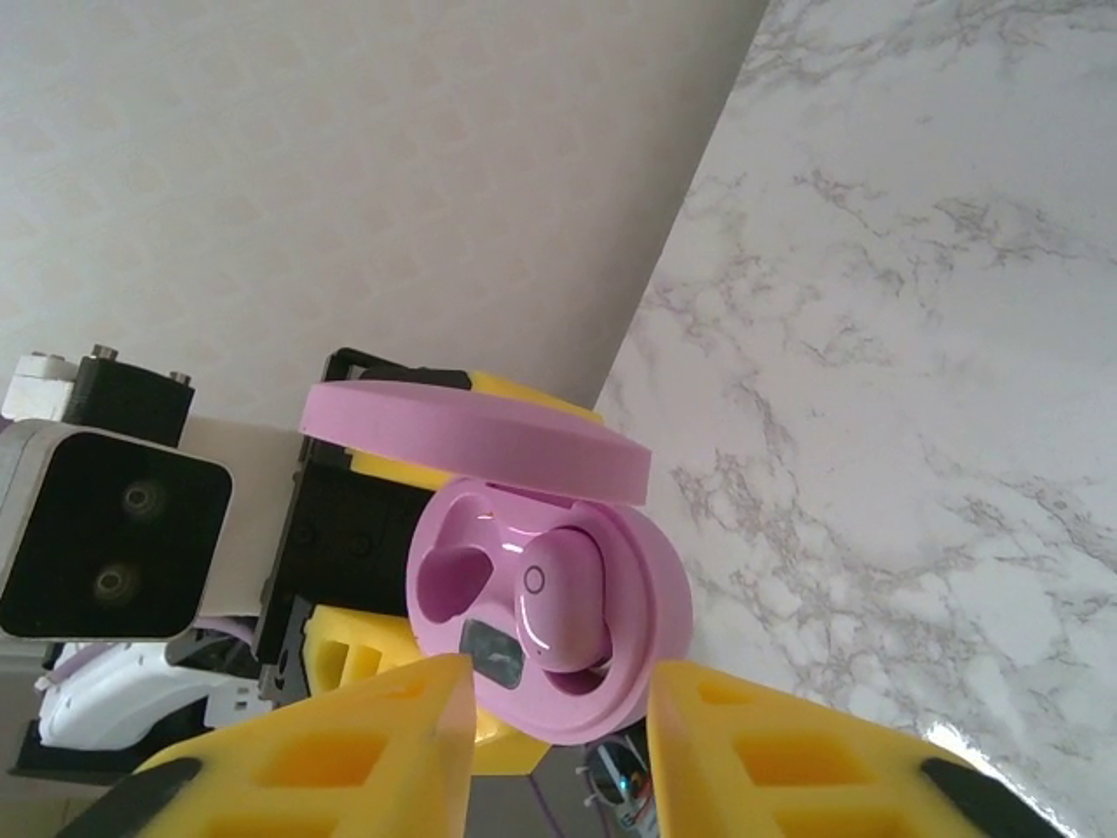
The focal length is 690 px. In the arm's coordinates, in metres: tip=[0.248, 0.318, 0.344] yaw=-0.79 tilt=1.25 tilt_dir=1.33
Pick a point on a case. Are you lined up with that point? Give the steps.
Case: at (655, 611)
Where the gripper would land if lowered vertically: (613, 690)
Offset right in the picture ≈ 0.008 m
Offset up in the picture ≈ 0.010 m
Picture right, in the arm's axes = (cos(yaw), sin(yaw)) = (cos(-0.79), sin(-0.79)) = (0.704, -0.710)
Picture up, in the arm's axes = (-sin(yaw), cos(yaw)) = (0.710, 0.704)
Move = offset right × picture right + offset up × picture up = 0.008 × (0.704, -0.710) + 0.010 × (0.710, 0.704) = (0.013, 0.001) m
New position = tip + move = (0.248, 0.318) + (0.013, 0.001) = (0.261, 0.319) m
Distance to move = √(0.013² + 0.001²) = 0.013 m
Lined up (within 0.02 m)? 0.013 < 0.02, so yes
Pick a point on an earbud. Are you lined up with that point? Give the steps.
Earbud: at (562, 603)
Where the gripper would land if lowered vertically: (613, 690)
Offset right in the picture ≈ -0.001 m
Offset up in the picture ≈ 0.012 m
Picture right, in the arm's axes = (cos(yaw), sin(yaw)) = (cos(-0.79), sin(-0.79)) = (0.704, -0.710)
Picture up, in the arm's axes = (-sin(yaw), cos(yaw)) = (0.710, 0.704)
Move = offset right × picture right + offset up × picture up = -0.001 × (0.704, -0.710) + 0.012 × (0.710, 0.704) = (0.008, 0.009) m
New position = tip + move = (0.248, 0.318) + (0.008, 0.009) = (0.256, 0.327) m
Distance to move = √(0.008² + 0.009²) = 0.012 m
Lined up (within 0.02 m)? 0.012 < 0.02, so yes
